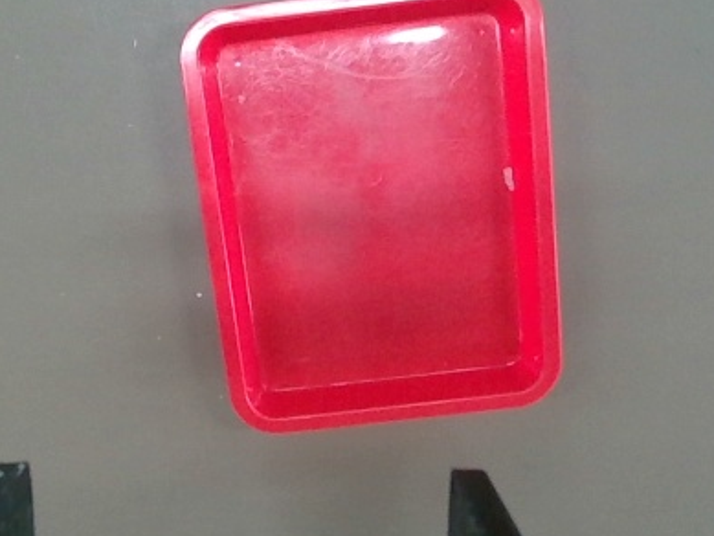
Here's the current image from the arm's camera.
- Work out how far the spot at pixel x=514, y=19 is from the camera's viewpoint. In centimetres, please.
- about 52 cm
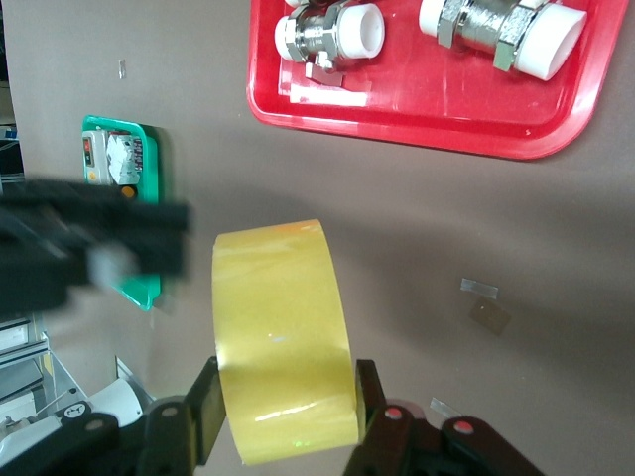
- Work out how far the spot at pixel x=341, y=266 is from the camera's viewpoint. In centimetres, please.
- about 42 cm
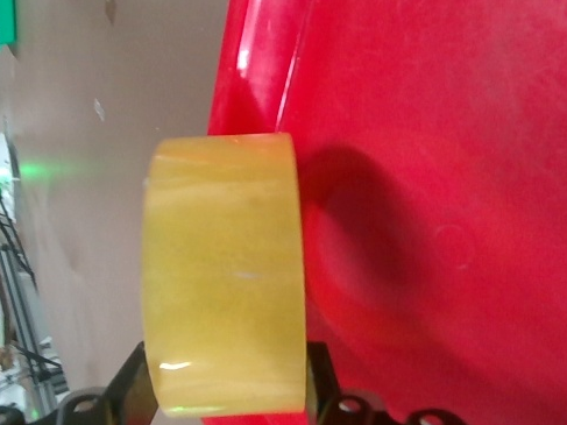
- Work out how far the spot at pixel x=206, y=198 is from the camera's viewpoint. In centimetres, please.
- about 13 cm
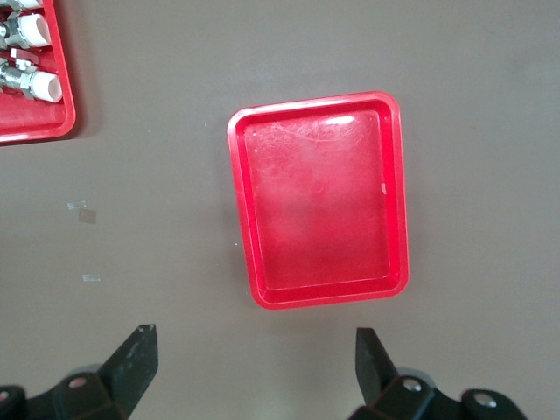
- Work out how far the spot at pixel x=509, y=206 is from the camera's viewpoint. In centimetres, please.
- about 56 cm
